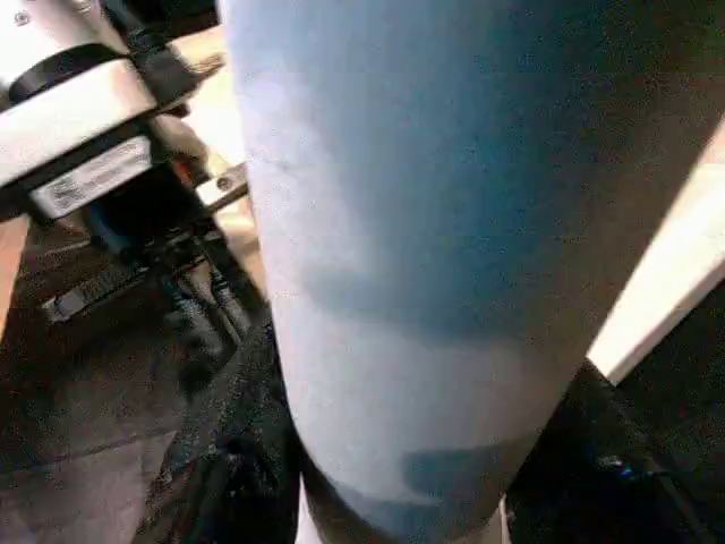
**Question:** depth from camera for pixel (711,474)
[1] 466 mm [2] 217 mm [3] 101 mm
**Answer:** 2

